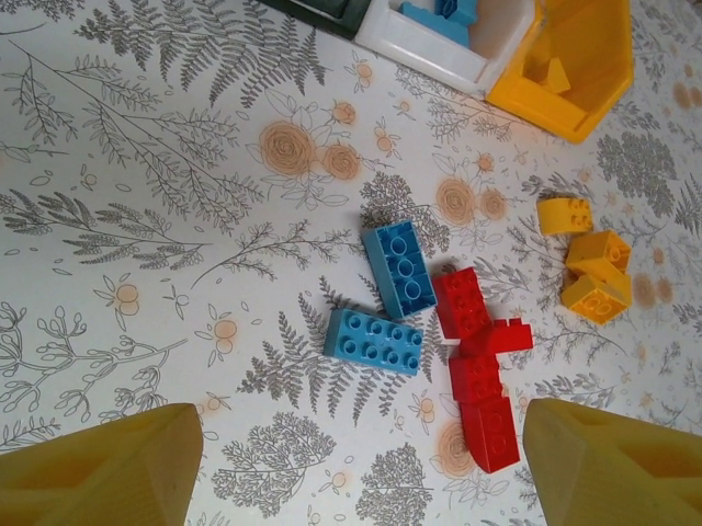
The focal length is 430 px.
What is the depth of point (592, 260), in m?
0.38
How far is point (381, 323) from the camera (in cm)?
28.0
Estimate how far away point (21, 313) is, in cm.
21.5
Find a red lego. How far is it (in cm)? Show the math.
Location: (488, 422)
Edges: (484, 401), (496, 470)
Span in the image = √((496 - 484)² + (470 - 401)²) = 70 px
True span ≈ 4.9 cm
Depth = focal length × true span / span in the image = 430 × 4.9 / 70 = 30.1 cm
